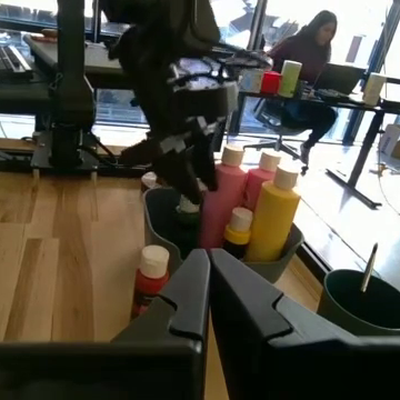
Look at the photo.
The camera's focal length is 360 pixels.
The range from the camera to the person at pixel (306, 50) is 2.87 m.
The range from the camera to the tall yellow squeeze bottle at pixel (278, 216) is 0.45 m.
The range from the camera to the spot at (384, 270) is 2.19 m.
